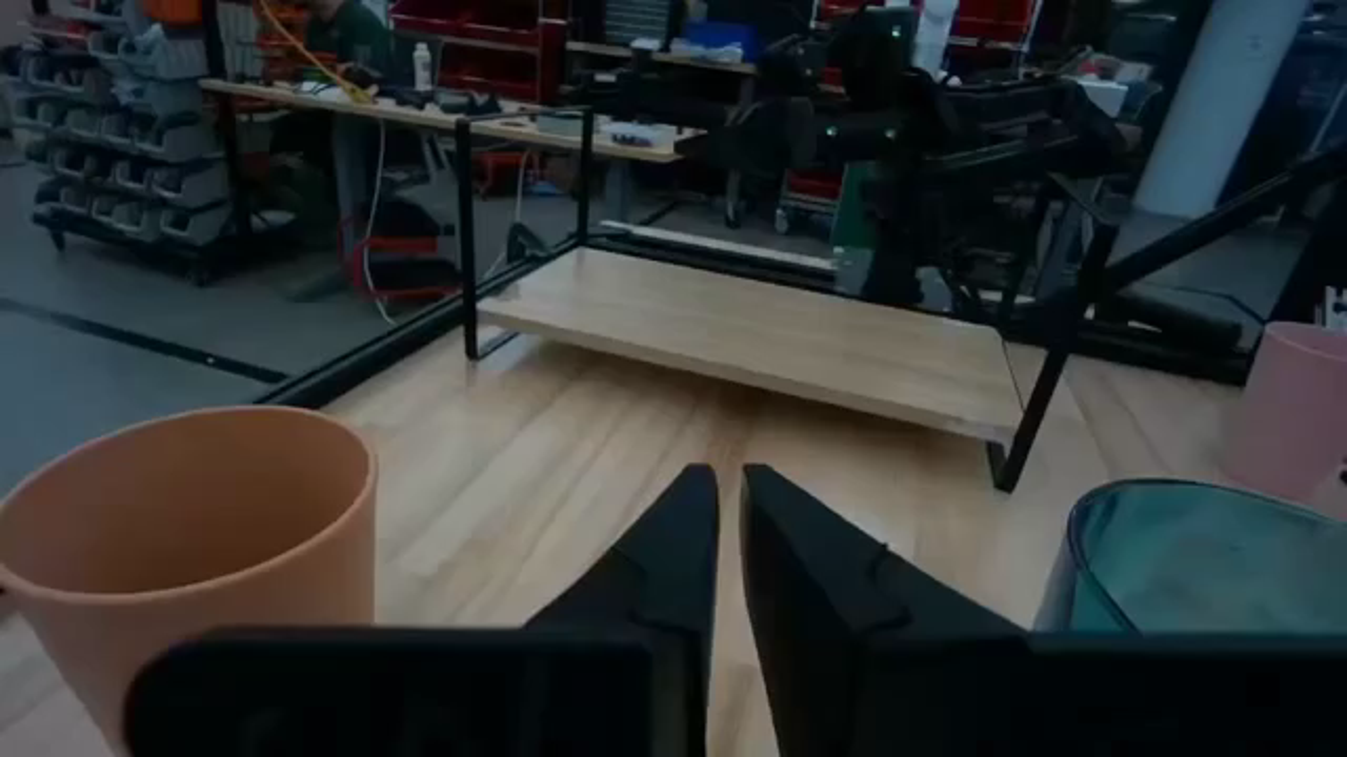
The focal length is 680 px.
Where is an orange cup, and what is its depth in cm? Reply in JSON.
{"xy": [200, 549], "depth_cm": 21.1}
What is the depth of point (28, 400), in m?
1.917
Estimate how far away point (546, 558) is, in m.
0.350
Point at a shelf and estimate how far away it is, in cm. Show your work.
Pixel: (779, 339)
Edges: (519, 281), (1012, 390)
Span in the image = √((1012 - 519)² + (390 - 281)²) = 505 px
Actual span ≈ 39.7 cm
Distance = focal length × actual span / span in the image = 680 × 39.7 / 505 = 53.5 cm
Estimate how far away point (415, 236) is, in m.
2.860
